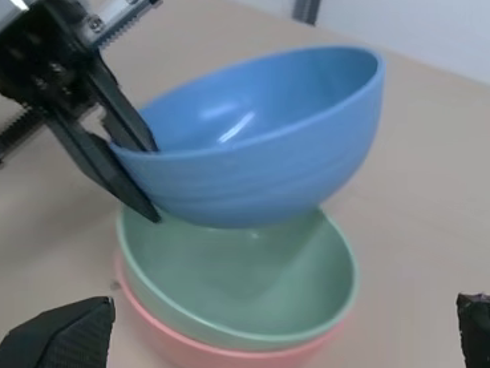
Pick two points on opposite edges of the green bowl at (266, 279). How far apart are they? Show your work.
True span: about 11.9 cm
Endpoints: (127, 279), (356, 280)
Span in pixels = sqrt((356 - 127)^2 + (280 - 279)^2) = 229 px
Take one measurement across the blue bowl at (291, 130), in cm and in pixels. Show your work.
True span: about 11.7 cm
Endpoints: (141, 187), (381, 97)
Span in pixels = sqrt((381 - 141)^2 + (187 - 97)^2) = 256 px
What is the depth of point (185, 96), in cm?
32.5
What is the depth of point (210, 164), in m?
0.218
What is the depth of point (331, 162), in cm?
22.5
